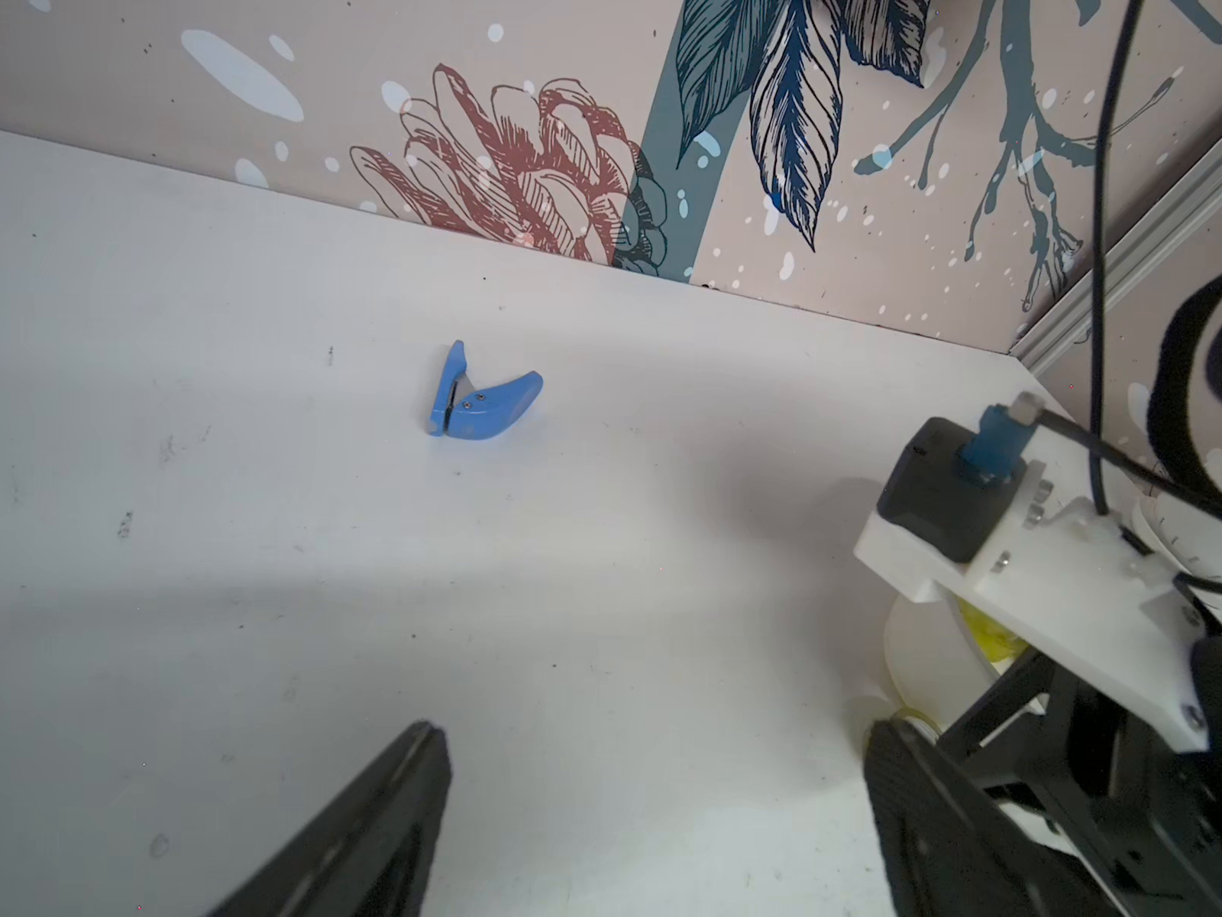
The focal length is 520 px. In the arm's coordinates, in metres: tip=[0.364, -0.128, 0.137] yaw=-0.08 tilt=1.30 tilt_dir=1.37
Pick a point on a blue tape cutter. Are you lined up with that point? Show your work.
Blue tape cutter: pixel (480, 399)
Going straight down, the gripper lands at: (524, 869)
Offset right in the picture ≈ -0.062 m
Offset up in the picture ≈ 0.180 m
Picture right, in the arm's axes = (cos(yaw), sin(yaw)) = (cos(-0.08), sin(-0.08)) = (0.997, -0.080)
Picture up, in the arm's axes = (-sin(yaw), cos(yaw)) = (0.080, 0.997)
Move = offset right · picture right + offset up · picture up = -0.062 · (0.997, -0.080) + 0.180 · (0.080, 0.997) = (-0.047, 0.184) m
Target = tip + move = (0.364, -0.128) + (-0.047, 0.184) = (0.317, 0.056) m
Length of the move = √((-0.047)² + 0.184²) = 0.190 m
Lined up (within 0.02 m)? 0.190 ≥ 0.02, so no
